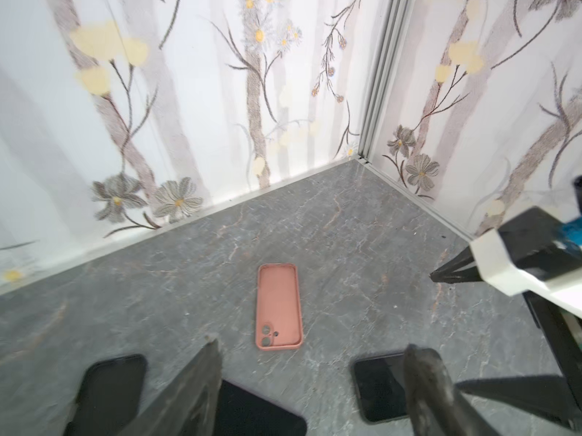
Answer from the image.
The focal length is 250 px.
Which way should I jog the tool to line it up with the dark phone case at (x=136, y=358), left or right?
Answer:
left
Give the horizontal offset in the image from the fingertips to the pale phone case at (x=278, y=311).
Answer:
left 54 mm
Homework: in the wrist camera image, how far above or below the gripper axis is the dark phone case at (x=136, y=358)?
Answer:
down 247 mm
